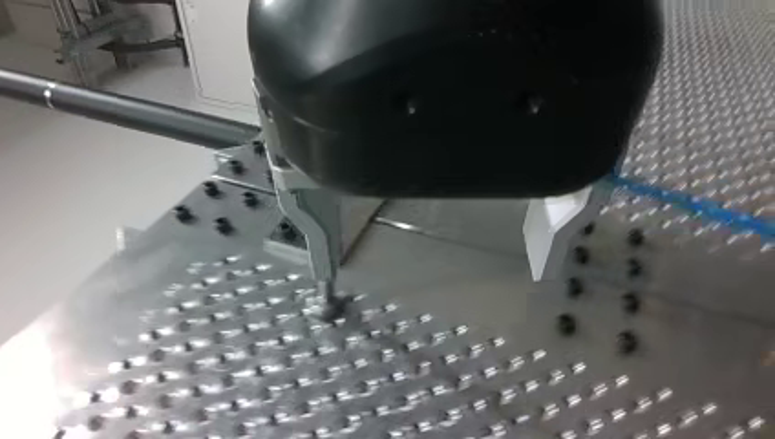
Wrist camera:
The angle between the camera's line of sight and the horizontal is 38°.
